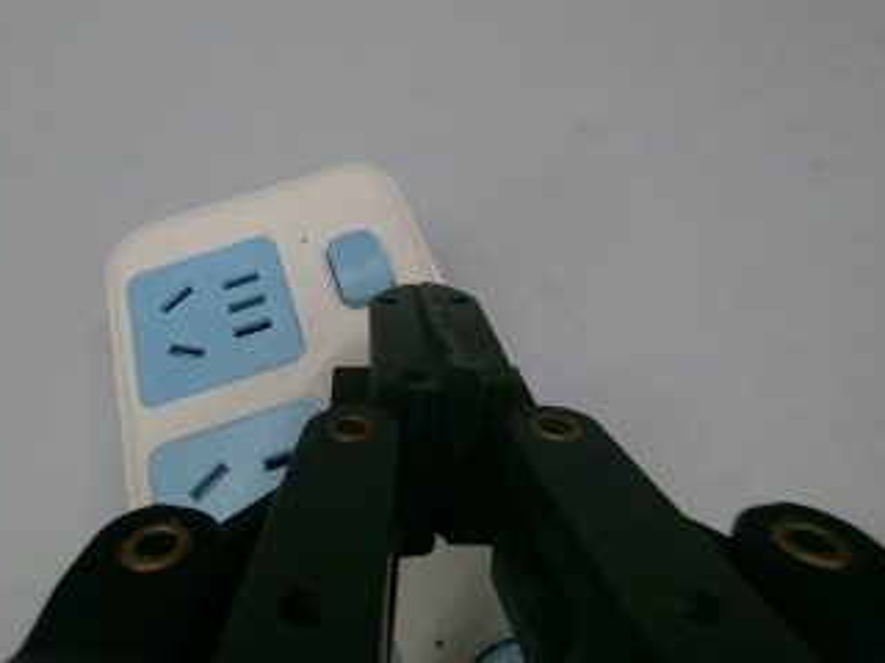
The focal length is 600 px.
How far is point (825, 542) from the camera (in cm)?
6.0
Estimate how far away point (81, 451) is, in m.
0.15
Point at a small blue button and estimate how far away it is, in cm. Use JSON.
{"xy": [355, 269], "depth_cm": 12.8}
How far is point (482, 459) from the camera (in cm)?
8.1
